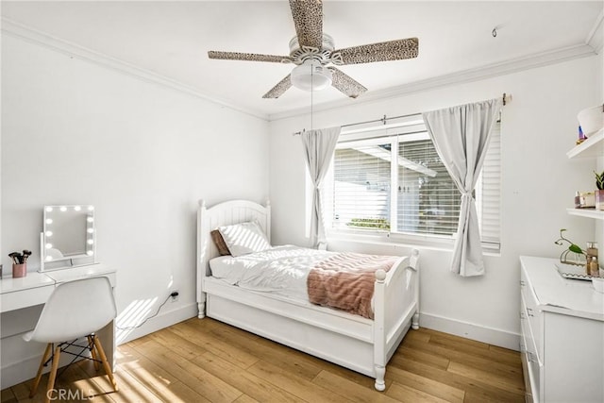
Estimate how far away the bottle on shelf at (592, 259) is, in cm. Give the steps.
Edges: (592, 241), (592, 277)
True size ≈ 22.0 cm
Apparent size = 277 − 241 = 36 px
Focal length ≈ 280 px
Distance = focal length × true size ÷ apparent size = 280 × 22.0 ÷ 36 = 171.1 cm
